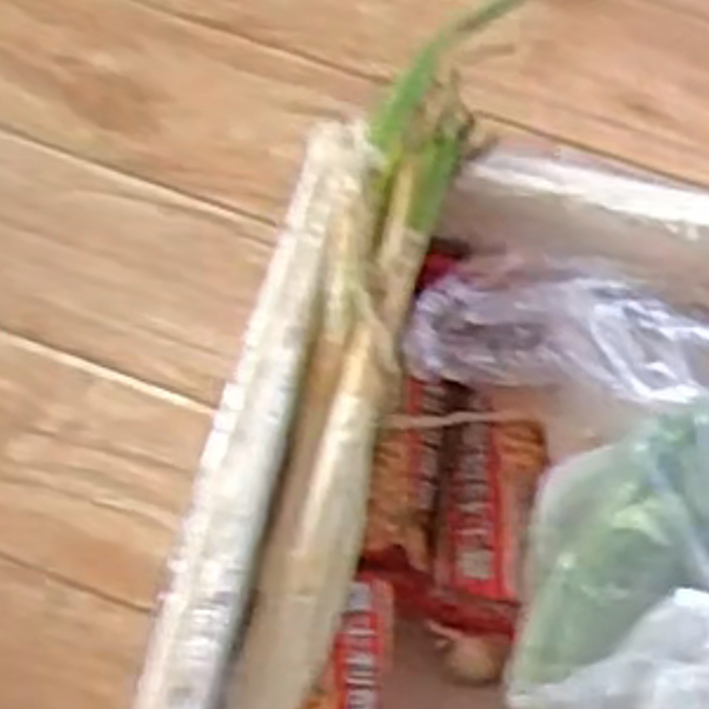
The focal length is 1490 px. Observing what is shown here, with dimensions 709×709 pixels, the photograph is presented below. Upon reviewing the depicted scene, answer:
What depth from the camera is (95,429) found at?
1.043 metres

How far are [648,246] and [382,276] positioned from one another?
6.28 inches

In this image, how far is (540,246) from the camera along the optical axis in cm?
85.4

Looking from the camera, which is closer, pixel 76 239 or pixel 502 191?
pixel 502 191

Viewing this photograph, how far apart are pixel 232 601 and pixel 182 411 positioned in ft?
1.006

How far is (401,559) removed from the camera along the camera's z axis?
34.29 inches

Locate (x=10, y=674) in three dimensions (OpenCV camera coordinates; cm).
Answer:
(-22.5, 20.9, 98.3)

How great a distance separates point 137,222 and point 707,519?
0.642 metres

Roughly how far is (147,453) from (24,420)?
0.305 ft

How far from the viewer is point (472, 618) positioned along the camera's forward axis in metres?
0.876

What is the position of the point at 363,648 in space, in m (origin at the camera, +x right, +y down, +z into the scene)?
(0.005, 0.163, 0.830)

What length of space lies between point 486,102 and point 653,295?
0.357 m

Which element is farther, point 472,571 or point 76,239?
point 76,239

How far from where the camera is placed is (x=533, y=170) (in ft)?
2.762

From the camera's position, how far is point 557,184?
842 mm

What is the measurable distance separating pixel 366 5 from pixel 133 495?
43.9 cm

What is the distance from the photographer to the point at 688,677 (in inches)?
19.74

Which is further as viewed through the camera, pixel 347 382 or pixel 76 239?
pixel 76 239

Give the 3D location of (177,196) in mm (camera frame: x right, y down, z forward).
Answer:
(-132, -118, 1115)

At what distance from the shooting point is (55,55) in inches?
45.94

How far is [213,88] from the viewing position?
1150 millimetres
